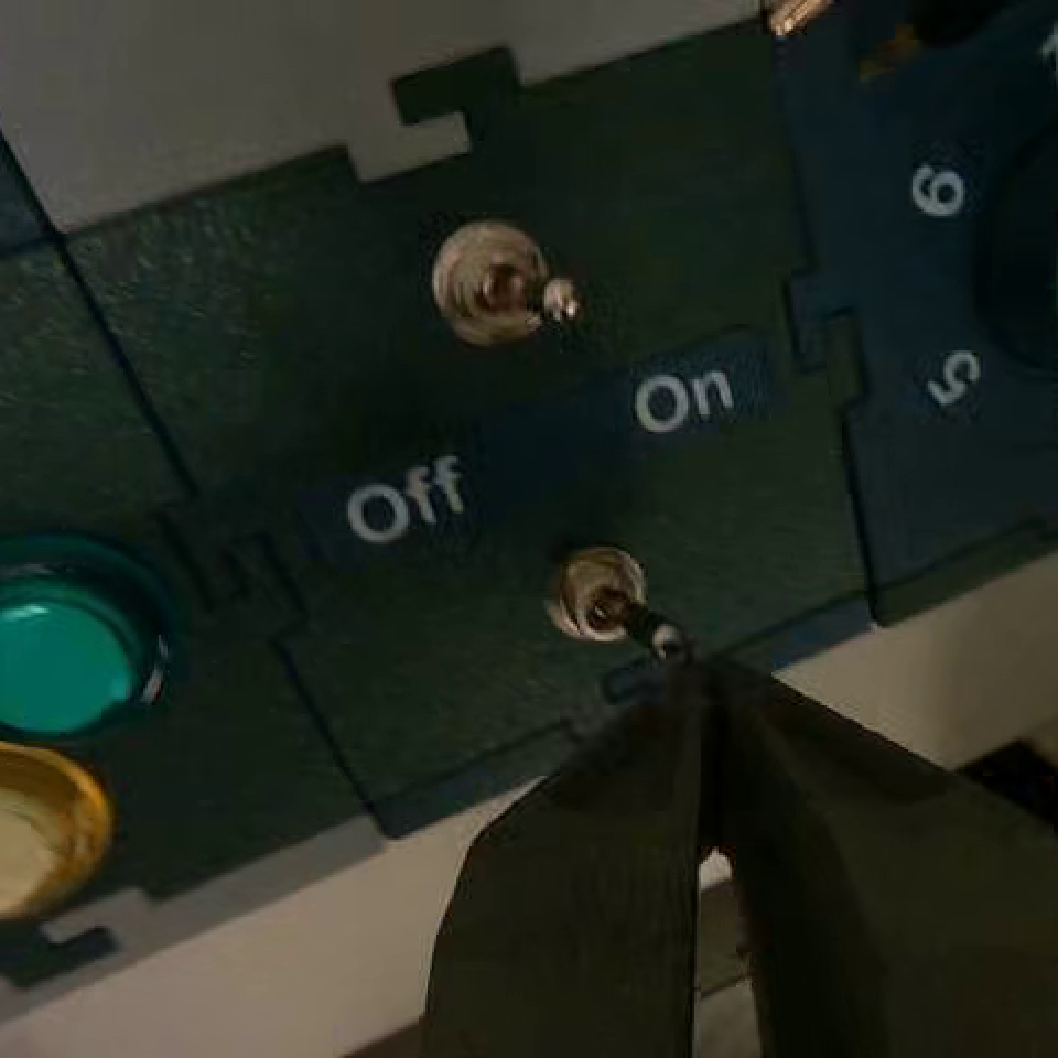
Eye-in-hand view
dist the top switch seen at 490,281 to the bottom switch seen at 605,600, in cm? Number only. 5.5
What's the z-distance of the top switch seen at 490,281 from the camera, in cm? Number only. 13.7
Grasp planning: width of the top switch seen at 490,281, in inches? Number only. 0.7
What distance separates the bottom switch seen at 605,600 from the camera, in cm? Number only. 15.9
